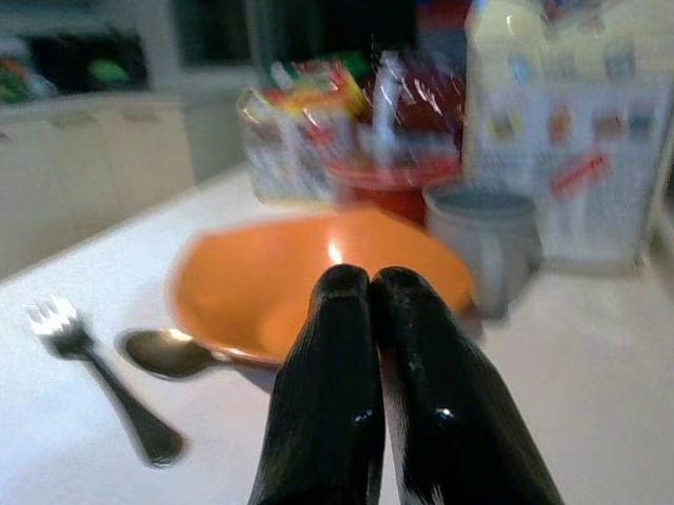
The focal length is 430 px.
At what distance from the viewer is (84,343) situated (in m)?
0.299

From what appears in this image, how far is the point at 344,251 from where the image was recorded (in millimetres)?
347

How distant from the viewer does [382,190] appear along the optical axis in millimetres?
365

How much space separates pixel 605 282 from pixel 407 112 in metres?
0.248

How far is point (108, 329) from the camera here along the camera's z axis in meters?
0.319

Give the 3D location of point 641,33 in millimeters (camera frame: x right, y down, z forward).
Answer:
(214, -148, 294)

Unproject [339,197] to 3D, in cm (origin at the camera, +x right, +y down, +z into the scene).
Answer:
(0.4, -4.6, 40.6)

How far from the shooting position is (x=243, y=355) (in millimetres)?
211

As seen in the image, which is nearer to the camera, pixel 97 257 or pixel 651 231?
pixel 651 231

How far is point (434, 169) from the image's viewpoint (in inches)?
15.01

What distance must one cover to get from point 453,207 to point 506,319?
92 millimetres

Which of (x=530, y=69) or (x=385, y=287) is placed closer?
(x=385, y=287)

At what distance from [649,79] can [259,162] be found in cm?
40.5

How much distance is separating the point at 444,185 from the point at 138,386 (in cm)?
27.6

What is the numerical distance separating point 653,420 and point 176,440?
25.5 centimetres

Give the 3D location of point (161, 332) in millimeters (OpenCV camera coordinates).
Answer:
(-123, 63, 298)

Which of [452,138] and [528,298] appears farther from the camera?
[452,138]

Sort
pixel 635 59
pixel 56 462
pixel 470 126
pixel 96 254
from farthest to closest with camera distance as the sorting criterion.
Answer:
pixel 96 254, pixel 470 126, pixel 635 59, pixel 56 462

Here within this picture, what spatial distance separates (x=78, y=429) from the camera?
23.3 cm

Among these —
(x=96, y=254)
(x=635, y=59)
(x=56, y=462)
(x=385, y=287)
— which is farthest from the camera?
(x=96, y=254)

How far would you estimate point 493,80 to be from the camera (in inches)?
12.98

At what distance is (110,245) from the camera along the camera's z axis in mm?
471

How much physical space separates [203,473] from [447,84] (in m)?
0.400
